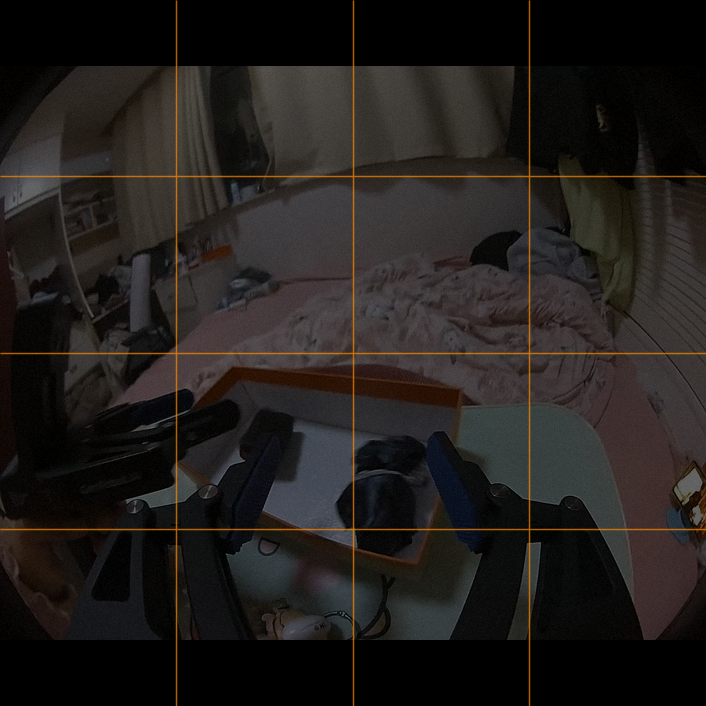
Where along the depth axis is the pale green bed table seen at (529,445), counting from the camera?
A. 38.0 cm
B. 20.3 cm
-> B. 20.3 cm
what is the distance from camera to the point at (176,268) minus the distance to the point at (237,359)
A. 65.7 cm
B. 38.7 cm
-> A. 65.7 cm
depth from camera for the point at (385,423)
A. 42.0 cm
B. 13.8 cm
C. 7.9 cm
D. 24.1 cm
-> D. 24.1 cm
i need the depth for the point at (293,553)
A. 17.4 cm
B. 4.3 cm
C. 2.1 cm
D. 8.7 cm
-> A. 17.4 cm
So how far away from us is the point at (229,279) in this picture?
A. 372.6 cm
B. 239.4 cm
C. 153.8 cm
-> C. 153.8 cm
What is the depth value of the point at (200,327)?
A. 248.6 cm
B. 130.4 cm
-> B. 130.4 cm
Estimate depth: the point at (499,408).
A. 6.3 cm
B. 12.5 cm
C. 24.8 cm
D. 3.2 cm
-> C. 24.8 cm
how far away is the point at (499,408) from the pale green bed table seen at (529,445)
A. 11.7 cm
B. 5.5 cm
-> B. 5.5 cm
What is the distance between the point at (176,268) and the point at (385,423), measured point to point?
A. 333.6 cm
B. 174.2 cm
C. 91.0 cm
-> B. 174.2 cm
